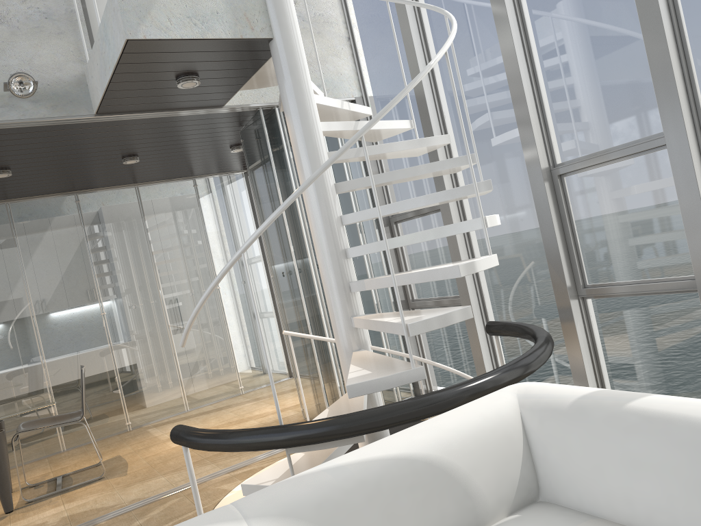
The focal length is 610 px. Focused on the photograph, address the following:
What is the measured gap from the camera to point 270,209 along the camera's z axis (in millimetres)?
5159

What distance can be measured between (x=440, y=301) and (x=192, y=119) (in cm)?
248

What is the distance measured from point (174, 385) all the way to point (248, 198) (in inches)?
96.2

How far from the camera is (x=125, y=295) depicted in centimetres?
682

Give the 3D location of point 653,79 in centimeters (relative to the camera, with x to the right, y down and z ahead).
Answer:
(152, -92, 304)

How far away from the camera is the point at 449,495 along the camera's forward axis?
1958 millimetres

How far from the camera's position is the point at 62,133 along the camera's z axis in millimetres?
4467

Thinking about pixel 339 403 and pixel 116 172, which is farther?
pixel 116 172

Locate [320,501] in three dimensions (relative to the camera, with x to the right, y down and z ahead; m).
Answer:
(-0.09, 0.70, 1.79)

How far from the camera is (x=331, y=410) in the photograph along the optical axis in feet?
10.2

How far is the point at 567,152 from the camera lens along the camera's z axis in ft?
12.1

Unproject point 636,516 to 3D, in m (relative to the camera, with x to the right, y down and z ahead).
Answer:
(0.85, 0.76, 1.82)

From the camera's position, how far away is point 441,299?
4990mm

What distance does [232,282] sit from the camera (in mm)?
7443

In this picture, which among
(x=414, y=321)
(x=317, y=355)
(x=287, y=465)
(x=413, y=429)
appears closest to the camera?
(x=413, y=429)

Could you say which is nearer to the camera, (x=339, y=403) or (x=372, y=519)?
(x=372, y=519)

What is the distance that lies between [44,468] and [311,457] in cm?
404

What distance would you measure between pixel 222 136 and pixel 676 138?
153 inches

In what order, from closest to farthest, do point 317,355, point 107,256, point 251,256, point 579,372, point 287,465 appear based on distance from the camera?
point 287,465
point 579,372
point 317,355
point 107,256
point 251,256

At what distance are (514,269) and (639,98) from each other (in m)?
1.43

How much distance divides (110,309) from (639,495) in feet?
19.8

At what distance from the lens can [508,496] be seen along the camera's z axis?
6.78 feet
